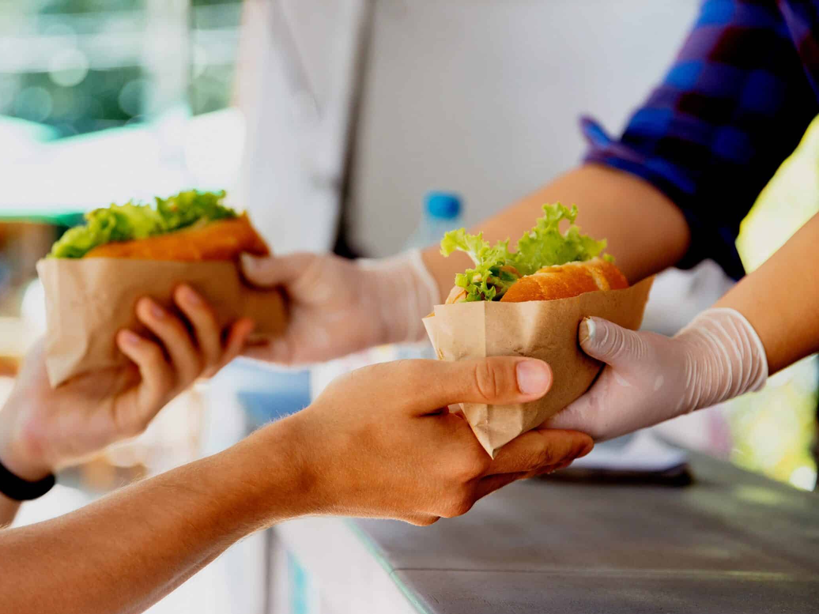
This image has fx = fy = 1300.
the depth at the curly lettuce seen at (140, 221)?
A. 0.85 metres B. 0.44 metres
A. 0.85 metres
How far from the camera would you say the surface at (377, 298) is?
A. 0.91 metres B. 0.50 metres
A. 0.91 metres
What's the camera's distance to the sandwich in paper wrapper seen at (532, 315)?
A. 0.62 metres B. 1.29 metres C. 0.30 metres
A. 0.62 metres
